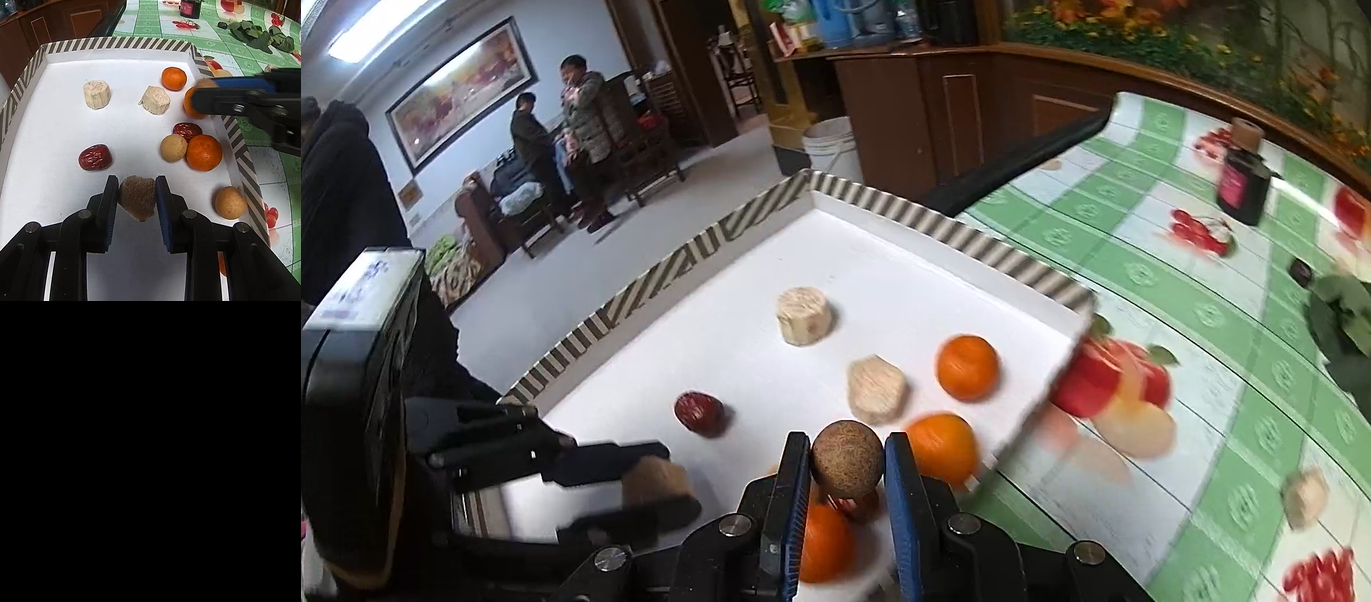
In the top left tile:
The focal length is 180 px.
<question>In terms of depth, which comes first from the camera: the tan ball at 174,147 or point 102,65? Format: JSON</question>
<answer>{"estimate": "tan ball at 174,147"}</answer>
<question>In terms of depth, which comes first from the camera: point 205,18 or the tray at 29,170? Format: JSON</question>
<answer>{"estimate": "tray at 29,170"}</answer>
<question>In terms of depth, which comes first from the camera: point 171,57 or point 277,121? Format: JSON</question>
<answer>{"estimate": "point 277,121"}</answer>
<question>In terms of depth, which comes first from the camera: point 12,187 or point 150,120? Format: JSON</question>
<answer>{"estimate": "point 12,187"}</answer>
<question>What's the as-the-crow-flies distance from point 150,120 to the tray at 29,170 in mm? Format: JSON</question>
<answer>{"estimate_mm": 132}</answer>
<question>From point 102,65, how far is point 12,187 in mm? Format: JSON</question>
<answer>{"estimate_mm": 195}</answer>
<question>Point 17,26 is how far from the camera in mm? Format: JSON</question>
<answer>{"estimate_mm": 704}</answer>
